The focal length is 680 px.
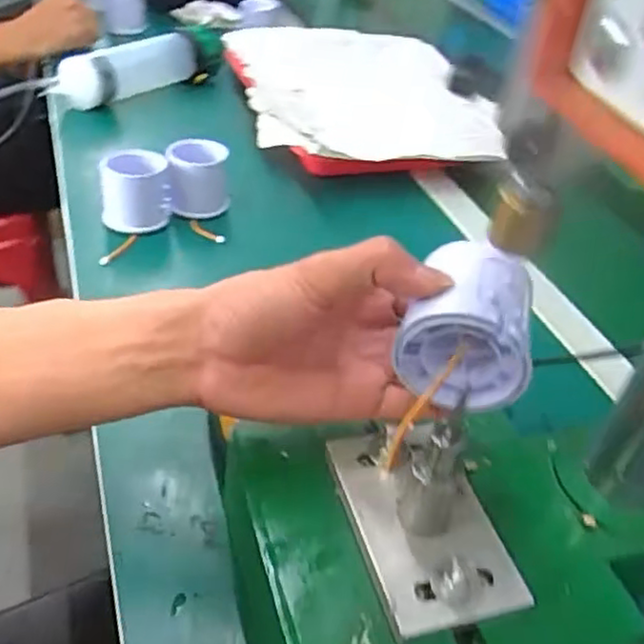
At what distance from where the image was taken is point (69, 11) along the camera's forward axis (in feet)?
2.75

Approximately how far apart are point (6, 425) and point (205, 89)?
0.60 metres

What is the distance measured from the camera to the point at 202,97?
79.2 centimetres

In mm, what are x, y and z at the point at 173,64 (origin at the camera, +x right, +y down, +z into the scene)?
(-178, -310, 816)

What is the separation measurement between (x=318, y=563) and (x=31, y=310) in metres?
0.18

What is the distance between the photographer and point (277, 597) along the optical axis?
0.28 meters

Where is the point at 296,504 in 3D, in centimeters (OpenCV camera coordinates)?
(-1.2, 8.7, 32.2)

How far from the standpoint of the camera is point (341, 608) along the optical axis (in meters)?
0.28

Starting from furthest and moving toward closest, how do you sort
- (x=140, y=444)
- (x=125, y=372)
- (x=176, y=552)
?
(x=140, y=444), (x=176, y=552), (x=125, y=372)

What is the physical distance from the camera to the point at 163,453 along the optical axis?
0.40 metres

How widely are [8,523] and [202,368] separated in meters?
0.94

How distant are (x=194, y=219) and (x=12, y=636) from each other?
35.8cm

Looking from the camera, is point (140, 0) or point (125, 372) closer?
point (125, 372)

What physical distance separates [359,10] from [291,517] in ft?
5.04

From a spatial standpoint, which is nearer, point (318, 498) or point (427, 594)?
point (427, 594)

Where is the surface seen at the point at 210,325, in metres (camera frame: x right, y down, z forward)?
(-0.050, 0.001, 0.303)

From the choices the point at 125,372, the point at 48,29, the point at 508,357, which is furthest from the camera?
the point at 48,29

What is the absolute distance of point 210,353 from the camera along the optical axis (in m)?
0.30

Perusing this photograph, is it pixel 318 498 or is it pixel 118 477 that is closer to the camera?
pixel 318 498

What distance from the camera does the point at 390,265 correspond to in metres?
0.27

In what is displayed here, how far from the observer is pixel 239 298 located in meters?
0.30

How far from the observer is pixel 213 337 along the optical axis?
303mm
